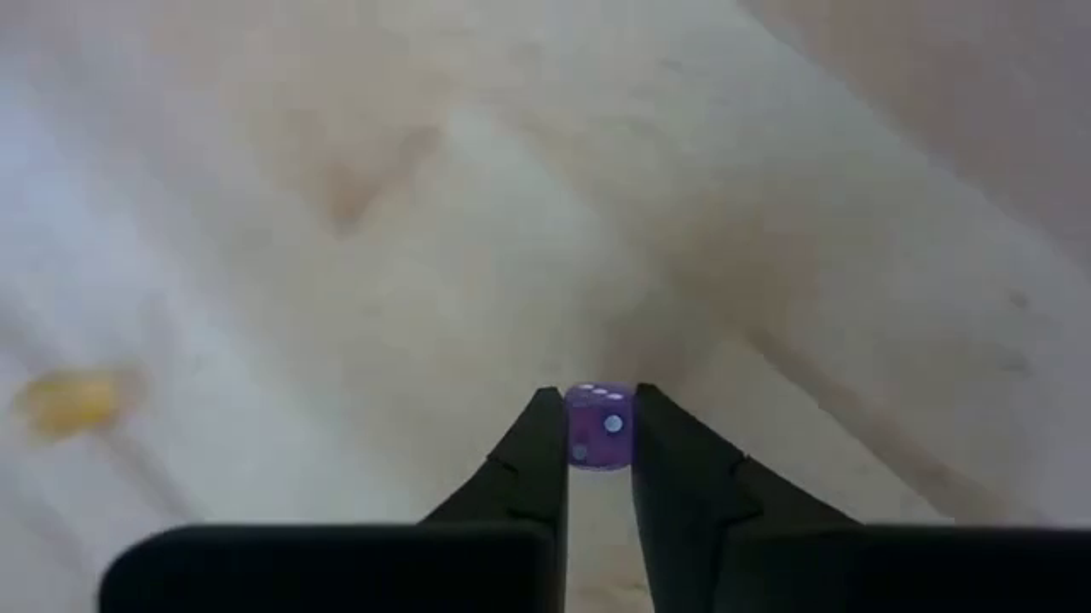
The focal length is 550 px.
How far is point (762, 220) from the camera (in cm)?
10.5
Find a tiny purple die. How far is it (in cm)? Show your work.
Position in the image: (597, 423)
Endpoints: (600, 383), (600, 469)
Size in the image = 469 − 383 = 86 px
Physical size ≈ 1.5 cm
Depth = focal length × physical size / size in the image = 550 × 1.5 / 86 = 9.6 cm
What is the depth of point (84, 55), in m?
0.15
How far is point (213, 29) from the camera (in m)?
0.14
